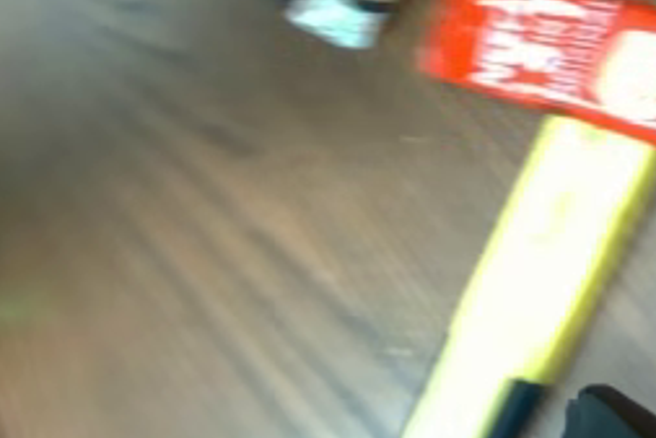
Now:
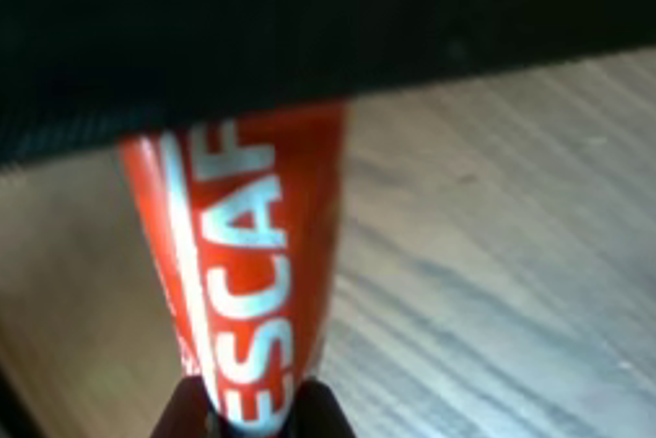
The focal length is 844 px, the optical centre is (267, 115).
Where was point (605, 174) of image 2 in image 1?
[413, 172]
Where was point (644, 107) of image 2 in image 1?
[454, 114]
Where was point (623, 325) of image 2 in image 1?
[403, 314]
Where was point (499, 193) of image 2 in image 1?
[326, 176]
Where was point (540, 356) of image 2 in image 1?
[332, 333]
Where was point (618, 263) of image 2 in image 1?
[408, 256]
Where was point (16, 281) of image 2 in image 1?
out of view
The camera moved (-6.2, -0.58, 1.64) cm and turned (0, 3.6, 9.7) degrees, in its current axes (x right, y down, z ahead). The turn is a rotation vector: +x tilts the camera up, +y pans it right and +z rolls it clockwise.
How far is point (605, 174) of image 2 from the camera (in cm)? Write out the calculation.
Match in image 1: (413, 172)
Lens distortion: small
Without the rotation = (413, 172) rotated by (0, -3.6, -9.7) degrees = (367, 151)
Parallax in x = 367 - 605 = -238 px
Pixels from centre = 367 - 267 = 100 px
Depth = (focal length * move right - pixels from centre * move ahead) / parallax = (844 * (-6.2) - 100 * 1.64) / (-238) = (-5232.8 - 164) / (-238) = -5396.8 / (-238) = 22.7 cm
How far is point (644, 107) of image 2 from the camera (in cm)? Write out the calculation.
Match in image 1: (454, 114)
Lens distortion: small
Without the rotation = (454, 114) rotated by (0, -3.6, -9.7) degrees = (397, 87)
Parallax in x = 397 - 644 = -247 px
Pixels from centre = 397 - 267 = 130 px
Depth = (focal length * move right - pixels from centre * move ahead) / parallax = (844 * (-6.2) - 130 * 1.64) / (-247) = (-5232.8 - 213.2) / (-247) = -5446 / (-247) = 22.0 cm
